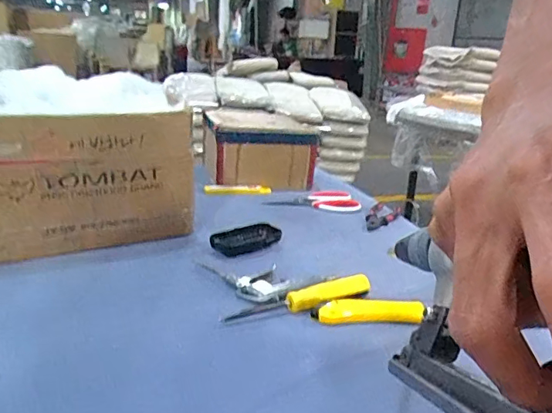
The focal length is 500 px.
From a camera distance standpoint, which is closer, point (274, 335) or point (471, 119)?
point (274, 335)

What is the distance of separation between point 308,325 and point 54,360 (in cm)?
26.5

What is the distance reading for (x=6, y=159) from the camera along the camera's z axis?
24.46 inches

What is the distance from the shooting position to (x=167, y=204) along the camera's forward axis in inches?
29.16

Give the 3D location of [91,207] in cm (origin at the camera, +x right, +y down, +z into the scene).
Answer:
(-25.5, 0.2, 69.6)

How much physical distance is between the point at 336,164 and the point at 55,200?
1.437 meters

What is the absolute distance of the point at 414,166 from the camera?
273.2 cm

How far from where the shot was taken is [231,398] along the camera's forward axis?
1.474ft

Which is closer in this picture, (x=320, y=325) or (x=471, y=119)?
(x=320, y=325)

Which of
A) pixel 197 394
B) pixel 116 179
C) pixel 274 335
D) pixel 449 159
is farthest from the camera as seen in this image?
pixel 449 159

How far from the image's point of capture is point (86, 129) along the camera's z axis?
647 mm

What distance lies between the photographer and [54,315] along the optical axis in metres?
0.549

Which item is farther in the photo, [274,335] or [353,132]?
[353,132]

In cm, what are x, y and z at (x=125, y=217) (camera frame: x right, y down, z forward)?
(-21.6, 1.6, 72.1)

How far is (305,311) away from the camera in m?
0.590

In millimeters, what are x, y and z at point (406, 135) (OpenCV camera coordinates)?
(682, -369, 2566)

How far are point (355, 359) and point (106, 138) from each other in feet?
1.390

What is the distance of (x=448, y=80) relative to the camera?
2.590m

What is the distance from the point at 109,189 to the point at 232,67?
175.5 centimetres

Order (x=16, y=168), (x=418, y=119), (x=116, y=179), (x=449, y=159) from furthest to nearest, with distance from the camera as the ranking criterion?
(x=449, y=159) → (x=418, y=119) → (x=116, y=179) → (x=16, y=168)

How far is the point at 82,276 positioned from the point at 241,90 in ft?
4.930

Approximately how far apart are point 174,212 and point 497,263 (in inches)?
24.77

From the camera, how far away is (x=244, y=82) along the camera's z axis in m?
2.187
